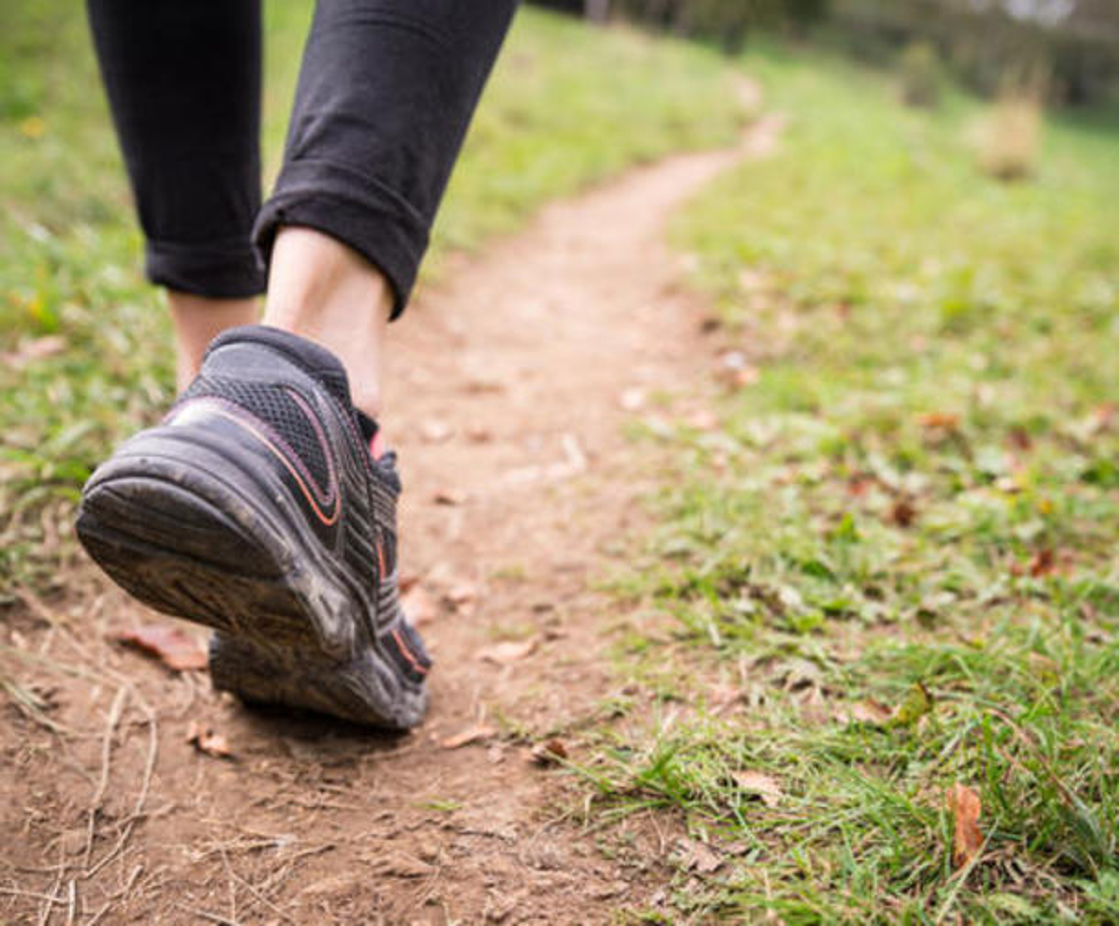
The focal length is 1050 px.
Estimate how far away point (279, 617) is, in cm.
49.3
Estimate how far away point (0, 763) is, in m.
0.57
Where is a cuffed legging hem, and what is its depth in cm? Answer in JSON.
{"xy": [347, 220], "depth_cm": 51.6}
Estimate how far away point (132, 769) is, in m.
0.59
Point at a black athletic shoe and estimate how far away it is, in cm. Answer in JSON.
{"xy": [268, 530], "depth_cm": 46.5}
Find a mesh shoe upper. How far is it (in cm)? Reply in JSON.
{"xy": [312, 459], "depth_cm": 50.7}
